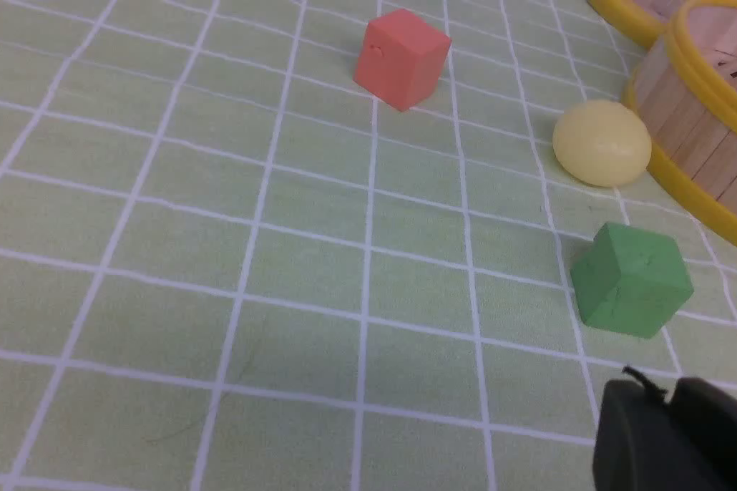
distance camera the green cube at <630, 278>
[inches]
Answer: 10.7
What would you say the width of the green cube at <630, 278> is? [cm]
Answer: 5.3
